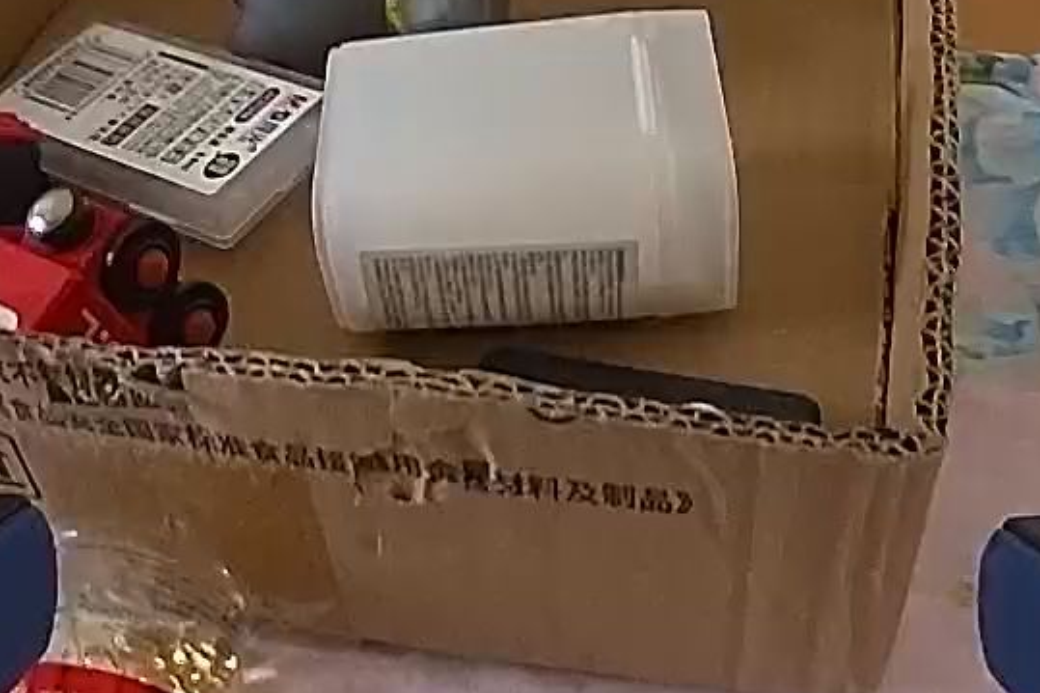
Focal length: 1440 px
Question: What horizontal direction, left or right, takes the red toy car at column 72, row 273 to the cardboard box at column 284, row 466 in this picture?
Answer: right

Question: In the camera image, is the red toy car at column 72, row 273 up or down from the barcode label at column 168, row 128?
Answer: down

Question: To bring the barcode label at column 168, row 128 to the white plastic container at column 525, row 166, should the robot move it toward the left or the right side of the image?
Answer: right

Question: In this wrist-camera image, is the cardboard box at column 284, row 466 farther from the camera than the barcode label at column 168, row 128 or closer to it?
Answer: closer

Question: Is the width of the white plastic container at column 525, row 166 over 0.2m? (Y/N)
Answer: N

